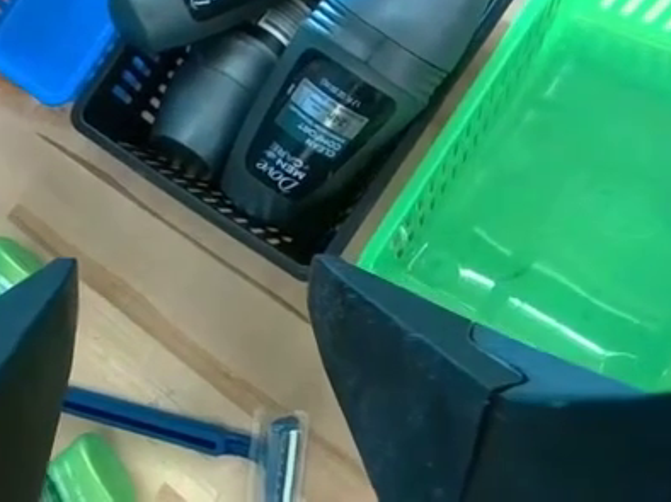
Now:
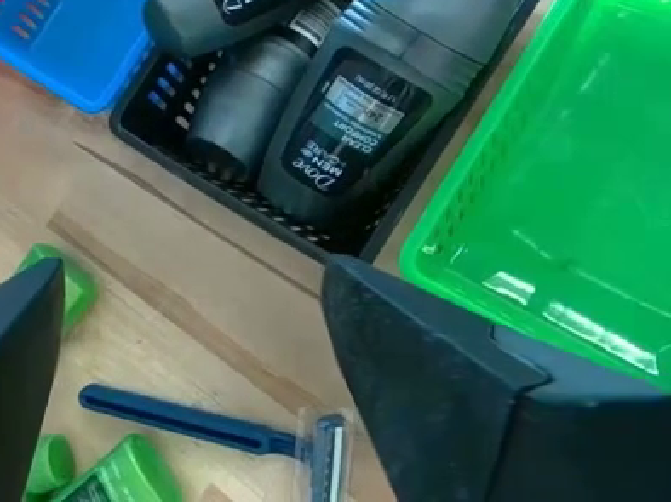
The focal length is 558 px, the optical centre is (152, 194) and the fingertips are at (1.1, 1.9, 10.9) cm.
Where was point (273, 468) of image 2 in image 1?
[227, 468]
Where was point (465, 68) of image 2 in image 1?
[430, 75]
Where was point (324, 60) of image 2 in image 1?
[290, 61]
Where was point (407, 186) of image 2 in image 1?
[369, 191]
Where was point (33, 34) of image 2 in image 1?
out of view
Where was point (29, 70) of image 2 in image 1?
out of view
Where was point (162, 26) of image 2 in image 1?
[128, 18]
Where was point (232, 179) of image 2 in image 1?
[196, 177]
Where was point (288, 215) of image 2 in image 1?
[251, 216]
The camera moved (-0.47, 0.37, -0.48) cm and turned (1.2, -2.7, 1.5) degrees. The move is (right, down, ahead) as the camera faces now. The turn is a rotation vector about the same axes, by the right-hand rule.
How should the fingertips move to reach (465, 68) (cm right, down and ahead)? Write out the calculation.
Match in image 1: (430, 75)
Lens distortion: small
With the camera's turn undone = (430, 75) rotated by (-1.2, 2.7, -1.5) degrees = (459, 77)
Shift in y = 77 − 68 = 9 px, too small to triangulate
Depth ≈ 16.2 cm
Right of the camera = (x − centre x) × depth ÷ focal length = (465 − 152) × 16.2 ÷ 558 = 9.1 cm
Down from the camera = (y − centre y) × depth ÷ focal length = (68 − 194) × 16.2 ÷ 558 = -3.7 cm
From the fingertips = (right, down, depth) − fingertips = (9.1, -3.7, 16.2) − (1.1, 1.9, 10.9) = (8.0, -5.6, 5.3) cm
If I closed now, would that point be between the fingertips? no
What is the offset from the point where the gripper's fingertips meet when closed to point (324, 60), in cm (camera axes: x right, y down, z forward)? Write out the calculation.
Match in image 1: (290, 61)
Lens distortion: small
With the camera's turn undone = (290, 61) rotated by (-1.2, 2.7, -1.5) degrees = (314, 68)
Shift in x = 314 − 324 = -10 px
Pixels from centre = 314 − 152 = 162 px
Depth = (focal length × move right − pixels from centre × move ahead) ÷ shift = (558 × (-0.47) − 162 × (-0.48)) ÷ (-10) = (-262.26 − (-77.76)) ÷ (-10) = -184.5 ÷ (-10) = 18.4 cm
Right of the camera = (x − centre x) × depth ÷ focal length = (324 − 152) × 18.4 ÷ 558 = 5.7 cm
Down from the camera = (y − centre y) × depth ÷ focal length = (60 − 194) × 18.4 ÷ 558 = -4.4 cm
From the fingertips = (right, down, depth) − fingertips = (5.7, -4.4, 18.4) − (1.1, 1.9, 10.9) = (4.6, -6.3, 7.5) cm
If I closed now, would that point be between the fingertips? no
